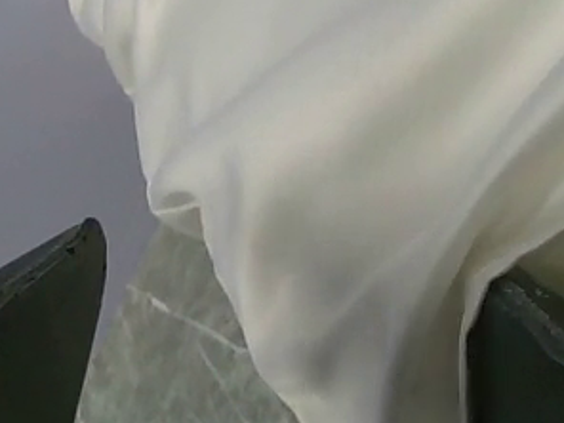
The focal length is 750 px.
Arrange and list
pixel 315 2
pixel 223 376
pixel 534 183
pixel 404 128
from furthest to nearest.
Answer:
pixel 223 376 > pixel 315 2 > pixel 404 128 > pixel 534 183

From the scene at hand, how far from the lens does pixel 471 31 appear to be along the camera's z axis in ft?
0.444

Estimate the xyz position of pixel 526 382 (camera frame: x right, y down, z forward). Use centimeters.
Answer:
(3.2, 2.2, 9.7)

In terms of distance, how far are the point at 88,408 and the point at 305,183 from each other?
16.88 inches

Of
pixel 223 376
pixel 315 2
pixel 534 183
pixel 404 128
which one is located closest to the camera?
pixel 534 183

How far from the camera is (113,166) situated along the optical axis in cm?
51.7

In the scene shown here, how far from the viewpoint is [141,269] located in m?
0.544

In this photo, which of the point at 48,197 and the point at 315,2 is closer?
the point at 315,2

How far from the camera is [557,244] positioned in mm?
123

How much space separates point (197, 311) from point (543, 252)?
1.237ft

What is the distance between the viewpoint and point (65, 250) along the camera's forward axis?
129mm

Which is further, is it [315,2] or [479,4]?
[315,2]

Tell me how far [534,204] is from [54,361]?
8.2cm

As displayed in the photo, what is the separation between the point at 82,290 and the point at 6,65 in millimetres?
357

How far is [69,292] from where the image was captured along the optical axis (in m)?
0.131

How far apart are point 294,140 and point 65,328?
58 millimetres

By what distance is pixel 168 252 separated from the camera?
0.527 metres

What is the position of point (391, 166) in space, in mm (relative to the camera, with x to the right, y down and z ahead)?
(21, -9, 144)

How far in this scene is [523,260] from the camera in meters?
0.124

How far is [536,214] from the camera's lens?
4.70 inches

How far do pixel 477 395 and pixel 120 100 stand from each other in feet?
1.374

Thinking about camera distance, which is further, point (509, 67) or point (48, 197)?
point (48, 197)

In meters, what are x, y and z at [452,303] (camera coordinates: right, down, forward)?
(0.029, 0.016, 0.129)
